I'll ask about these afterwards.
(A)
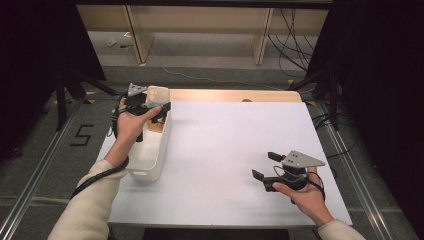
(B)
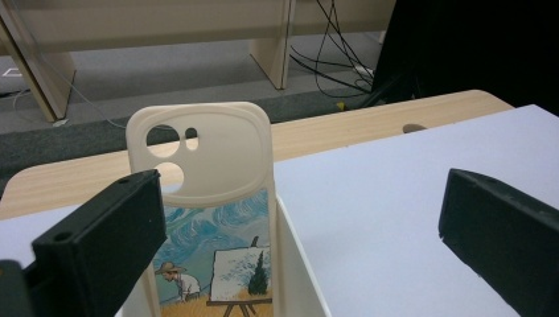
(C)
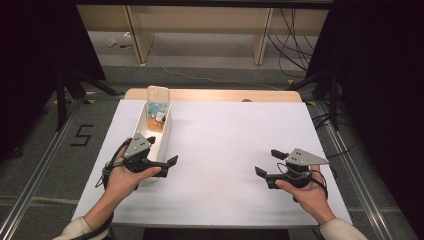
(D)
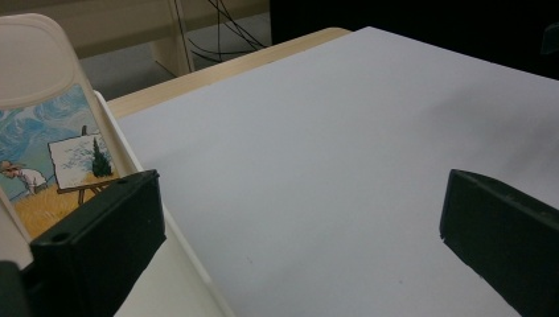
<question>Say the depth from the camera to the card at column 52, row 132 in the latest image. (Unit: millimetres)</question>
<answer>209</answer>
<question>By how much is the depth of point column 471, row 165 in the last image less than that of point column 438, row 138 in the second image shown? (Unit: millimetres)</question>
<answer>122</answer>
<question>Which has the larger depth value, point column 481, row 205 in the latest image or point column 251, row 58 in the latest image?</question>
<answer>point column 251, row 58 in the latest image</answer>
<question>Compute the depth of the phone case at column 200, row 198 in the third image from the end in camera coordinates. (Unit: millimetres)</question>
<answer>168</answer>
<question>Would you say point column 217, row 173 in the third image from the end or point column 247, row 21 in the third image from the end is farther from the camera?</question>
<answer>point column 247, row 21 in the third image from the end</answer>
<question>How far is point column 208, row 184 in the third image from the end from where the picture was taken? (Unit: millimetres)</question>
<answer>167</answer>
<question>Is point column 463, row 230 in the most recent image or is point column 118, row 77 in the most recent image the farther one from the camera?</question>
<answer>point column 118, row 77 in the most recent image</answer>
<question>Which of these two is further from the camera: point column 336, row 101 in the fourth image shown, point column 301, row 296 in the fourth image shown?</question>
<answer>point column 336, row 101 in the fourth image shown</answer>
